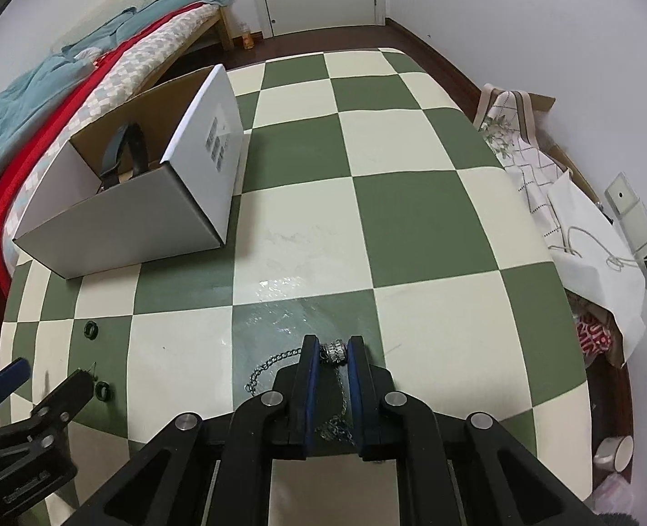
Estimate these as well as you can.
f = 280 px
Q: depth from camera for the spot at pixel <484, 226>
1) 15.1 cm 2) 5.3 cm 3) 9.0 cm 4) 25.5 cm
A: 1)
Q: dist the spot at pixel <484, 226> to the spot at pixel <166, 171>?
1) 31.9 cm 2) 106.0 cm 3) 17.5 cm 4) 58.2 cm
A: 3)
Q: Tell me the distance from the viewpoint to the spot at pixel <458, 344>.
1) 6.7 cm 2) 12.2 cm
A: 2)
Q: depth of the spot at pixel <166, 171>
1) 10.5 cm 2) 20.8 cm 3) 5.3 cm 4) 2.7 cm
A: 1)
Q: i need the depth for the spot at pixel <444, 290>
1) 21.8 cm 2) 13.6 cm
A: 2)
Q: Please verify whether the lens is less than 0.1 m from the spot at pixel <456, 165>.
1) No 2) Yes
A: 1)
